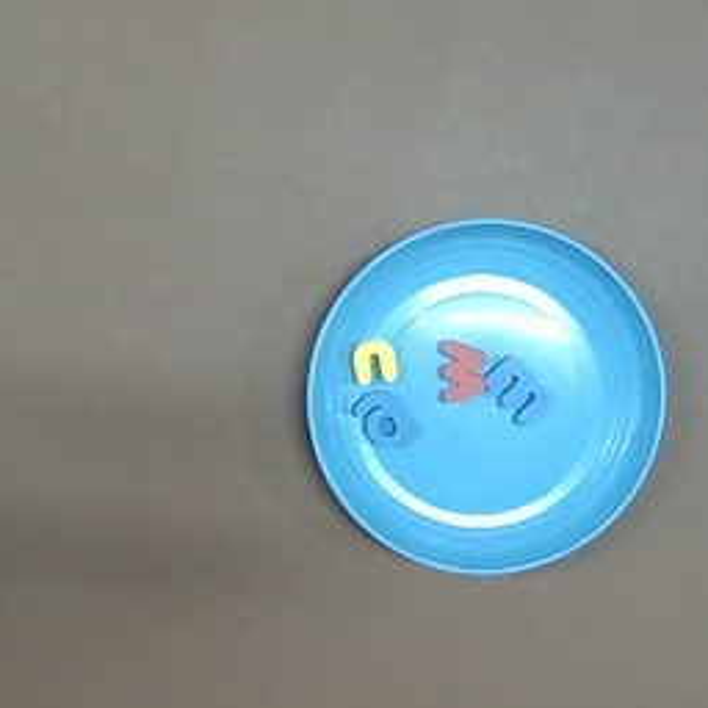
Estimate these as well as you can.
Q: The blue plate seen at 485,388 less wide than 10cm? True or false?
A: False
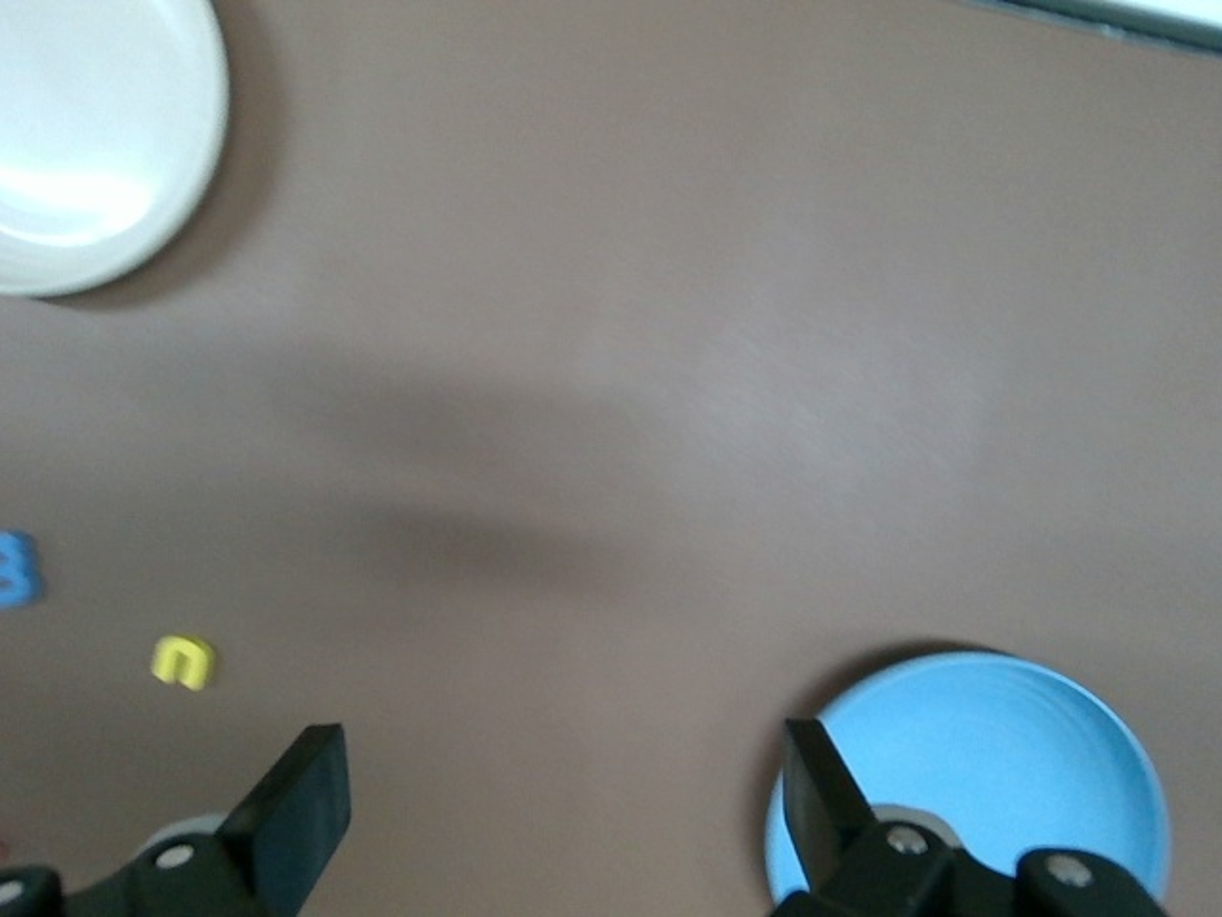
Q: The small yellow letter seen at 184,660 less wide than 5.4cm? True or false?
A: True
